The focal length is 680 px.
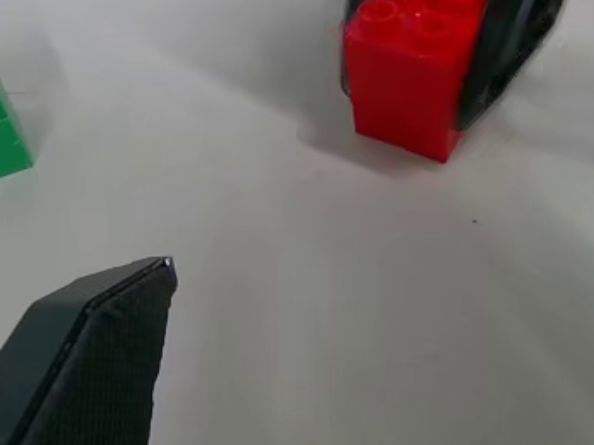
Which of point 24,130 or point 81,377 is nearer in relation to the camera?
point 81,377

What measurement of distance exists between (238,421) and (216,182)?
2.85 inches

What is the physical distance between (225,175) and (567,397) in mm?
104

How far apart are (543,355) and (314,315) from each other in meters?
0.051

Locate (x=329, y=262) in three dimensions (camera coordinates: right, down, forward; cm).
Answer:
(0.8, 1.0, 16.5)

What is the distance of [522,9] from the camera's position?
0.535 feet

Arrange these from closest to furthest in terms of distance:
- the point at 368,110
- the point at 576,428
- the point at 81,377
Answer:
the point at 81,377, the point at 576,428, the point at 368,110

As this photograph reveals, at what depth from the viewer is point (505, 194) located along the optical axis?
7.03 inches

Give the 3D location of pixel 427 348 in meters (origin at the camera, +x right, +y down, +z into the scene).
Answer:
(0.029, 0.028, 0.147)

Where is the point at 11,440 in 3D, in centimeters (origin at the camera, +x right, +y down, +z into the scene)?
(-2.5, 1.9, 6.1)

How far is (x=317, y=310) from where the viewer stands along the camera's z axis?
156 mm

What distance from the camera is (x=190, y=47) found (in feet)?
0.744

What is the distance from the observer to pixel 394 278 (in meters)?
0.162

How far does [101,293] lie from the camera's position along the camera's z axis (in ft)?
0.269

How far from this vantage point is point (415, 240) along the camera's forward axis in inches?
6.65

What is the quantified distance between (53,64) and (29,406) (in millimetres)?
185

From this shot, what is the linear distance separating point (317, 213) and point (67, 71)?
0.339 ft

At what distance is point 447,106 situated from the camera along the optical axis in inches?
6.64

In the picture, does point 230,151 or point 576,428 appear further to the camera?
point 230,151

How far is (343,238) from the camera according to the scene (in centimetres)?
17.0

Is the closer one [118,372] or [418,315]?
[118,372]

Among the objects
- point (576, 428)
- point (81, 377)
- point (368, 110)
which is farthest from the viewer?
point (368, 110)

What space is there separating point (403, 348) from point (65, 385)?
9.3 centimetres
